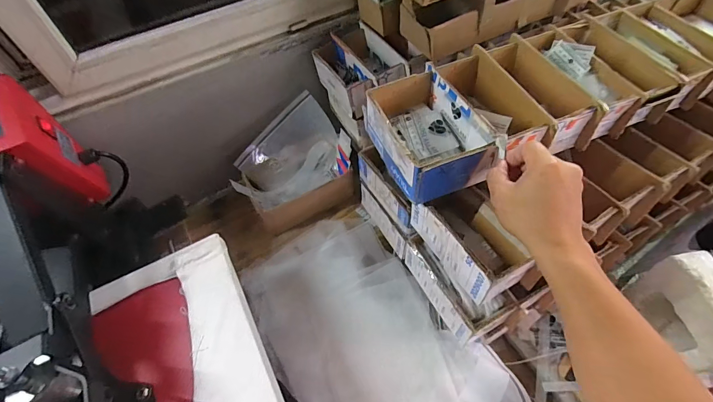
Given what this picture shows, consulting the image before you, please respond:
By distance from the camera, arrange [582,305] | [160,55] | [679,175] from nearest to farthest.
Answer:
[582,305]
[679,175]
[160,55]

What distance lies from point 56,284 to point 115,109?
330 millimetres

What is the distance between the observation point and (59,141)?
534 millimetres

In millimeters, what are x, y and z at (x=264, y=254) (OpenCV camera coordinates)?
(-188, 109, 742)

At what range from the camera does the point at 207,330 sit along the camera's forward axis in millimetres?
489

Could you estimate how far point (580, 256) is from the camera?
1.096 ft

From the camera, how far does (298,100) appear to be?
0.754 metres

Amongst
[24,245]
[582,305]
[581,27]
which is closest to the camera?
[582,305]

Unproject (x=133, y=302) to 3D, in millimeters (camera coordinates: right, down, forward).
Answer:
(-314, 143, 510)

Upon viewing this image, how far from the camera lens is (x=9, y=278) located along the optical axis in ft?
1.361

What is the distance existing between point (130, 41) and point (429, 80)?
0.477 m

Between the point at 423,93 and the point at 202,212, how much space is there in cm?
55.8

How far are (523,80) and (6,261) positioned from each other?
27.66 inches

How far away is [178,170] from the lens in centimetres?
79.2

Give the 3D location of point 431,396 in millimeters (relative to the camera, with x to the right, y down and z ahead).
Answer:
(119, 309, 576)

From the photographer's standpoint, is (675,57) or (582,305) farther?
(675,57)

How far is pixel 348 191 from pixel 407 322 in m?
0.292

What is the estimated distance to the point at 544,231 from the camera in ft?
1.146

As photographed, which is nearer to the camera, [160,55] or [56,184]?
[56,184]

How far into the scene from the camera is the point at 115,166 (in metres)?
0.646

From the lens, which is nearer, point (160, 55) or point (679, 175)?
point (679, 175)

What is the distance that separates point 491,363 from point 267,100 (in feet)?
2.130

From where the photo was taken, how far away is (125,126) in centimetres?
66.3
